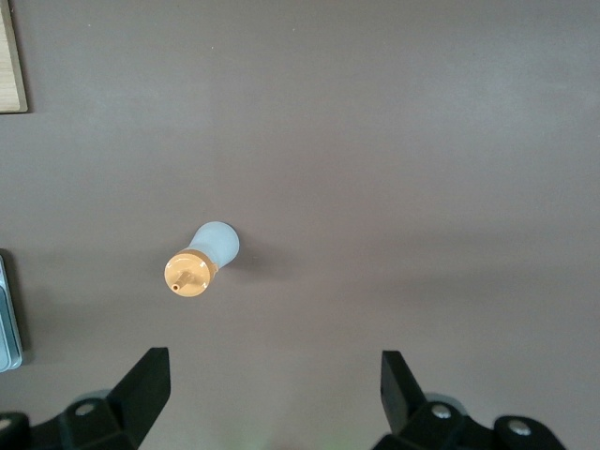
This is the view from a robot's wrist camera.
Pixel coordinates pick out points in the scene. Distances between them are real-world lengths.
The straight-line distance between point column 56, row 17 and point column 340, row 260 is 538 millimeters.
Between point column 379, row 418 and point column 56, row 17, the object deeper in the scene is point column 379, row 418.
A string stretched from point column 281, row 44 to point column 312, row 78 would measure 63 millimeters.
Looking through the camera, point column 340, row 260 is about 575 millimeters away.
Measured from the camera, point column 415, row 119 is 533 millimeters away.
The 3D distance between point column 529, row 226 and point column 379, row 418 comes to 410 millimeters.
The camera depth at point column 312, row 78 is 521 millimeters.
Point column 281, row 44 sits 512 millimeters from the camera.
